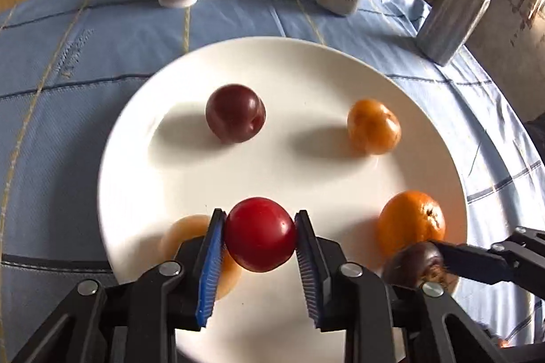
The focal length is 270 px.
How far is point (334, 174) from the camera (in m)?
0.194
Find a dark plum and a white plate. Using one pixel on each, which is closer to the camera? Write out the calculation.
Dark plum: at (235, 112), depth ≈ 16.9 cm
White plate: at (352, 72), depth ≈ 23.1 cm
Depths: 16.9 < 23.1
Answer: dark plum
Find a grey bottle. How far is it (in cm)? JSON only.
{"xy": [459, 9], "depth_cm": 26.5}
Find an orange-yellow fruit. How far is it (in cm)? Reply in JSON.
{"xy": [374, 125], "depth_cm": 18.2}
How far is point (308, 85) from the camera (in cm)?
23.3
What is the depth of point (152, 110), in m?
0.175
